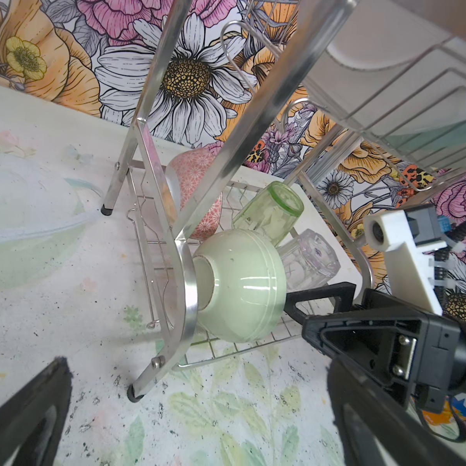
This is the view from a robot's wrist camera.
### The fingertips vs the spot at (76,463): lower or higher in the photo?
higher

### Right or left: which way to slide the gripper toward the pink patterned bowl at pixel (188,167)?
left

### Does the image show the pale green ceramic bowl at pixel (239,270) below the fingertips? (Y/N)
N

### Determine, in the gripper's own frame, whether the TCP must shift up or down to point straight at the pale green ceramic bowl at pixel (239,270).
down

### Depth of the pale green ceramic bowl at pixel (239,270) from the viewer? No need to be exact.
10 inches

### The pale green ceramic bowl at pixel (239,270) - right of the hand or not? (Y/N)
Y

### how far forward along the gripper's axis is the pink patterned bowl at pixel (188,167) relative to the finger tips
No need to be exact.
9 inches

